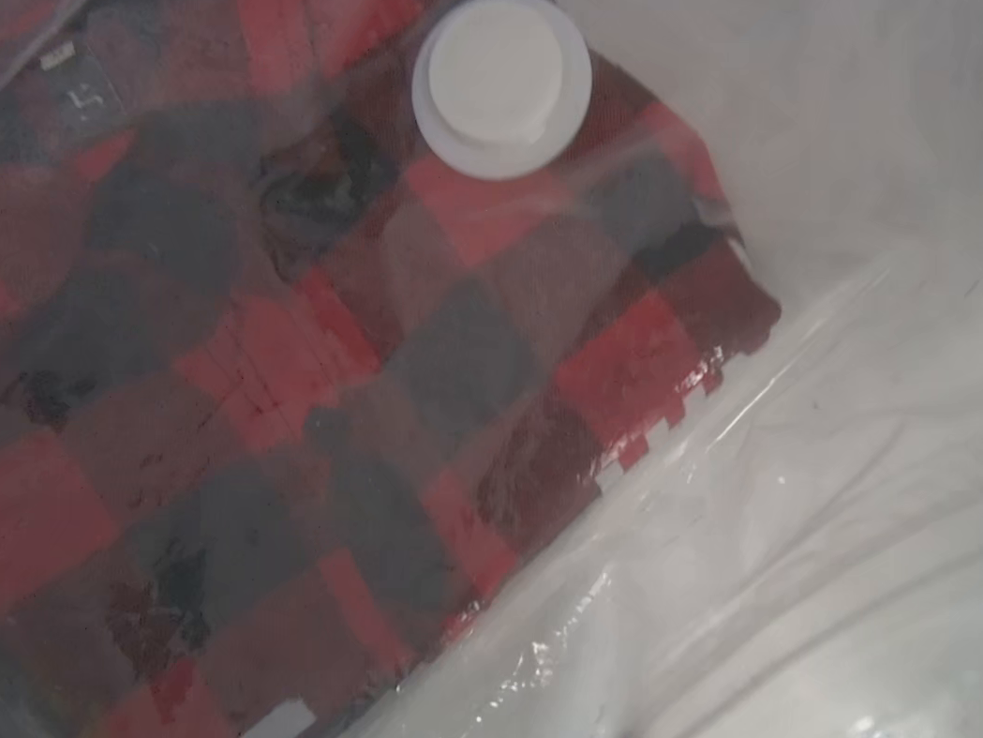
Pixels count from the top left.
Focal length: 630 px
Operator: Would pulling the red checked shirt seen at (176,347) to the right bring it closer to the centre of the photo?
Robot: yes
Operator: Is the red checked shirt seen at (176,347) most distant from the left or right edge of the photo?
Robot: right
